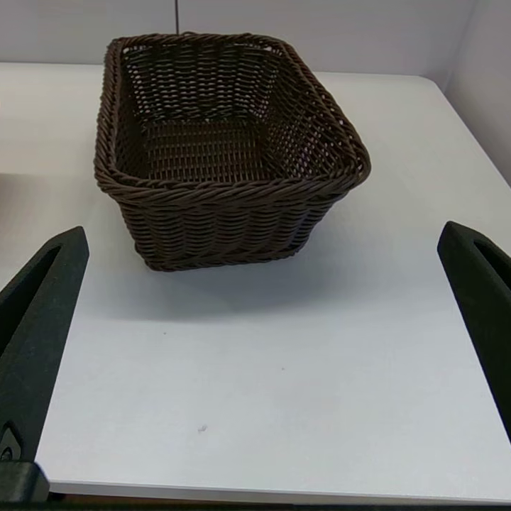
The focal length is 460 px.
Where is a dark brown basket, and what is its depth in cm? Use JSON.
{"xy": [233, 155], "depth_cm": 50.2}
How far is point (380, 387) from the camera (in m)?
0.296
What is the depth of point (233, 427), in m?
0.276
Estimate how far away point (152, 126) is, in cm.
54.3
